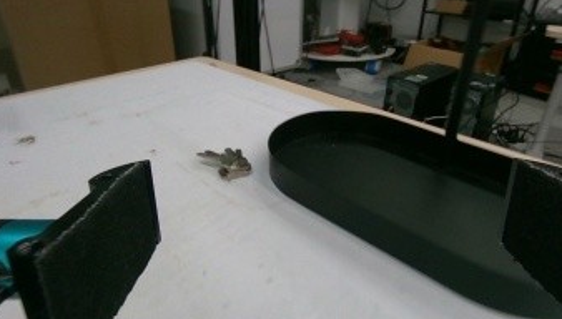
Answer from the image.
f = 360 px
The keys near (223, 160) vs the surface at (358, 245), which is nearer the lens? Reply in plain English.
From the camera's viewpoint, the closer of the keys near (223, 160) and the surface at (358, 245) is the surface at (358, 245).
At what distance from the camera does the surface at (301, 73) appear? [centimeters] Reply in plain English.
The camera sees the surface at (301, 73) at a depth of 295.8cm.
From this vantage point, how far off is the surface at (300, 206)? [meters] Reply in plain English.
From the lens, the surface at (300, 206) is about 0.306m away.
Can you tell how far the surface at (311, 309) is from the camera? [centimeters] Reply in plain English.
Relative to the camera, the surface at (311, 309) sits at a depth of 21.7cm.
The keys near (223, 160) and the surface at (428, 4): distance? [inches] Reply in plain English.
distance from the keys near (223, 160) to the surface at (428, 4) is roughly 132.0in
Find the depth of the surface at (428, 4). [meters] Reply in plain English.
The distance between the lens and the surface at (428, 4) is 3.114m.
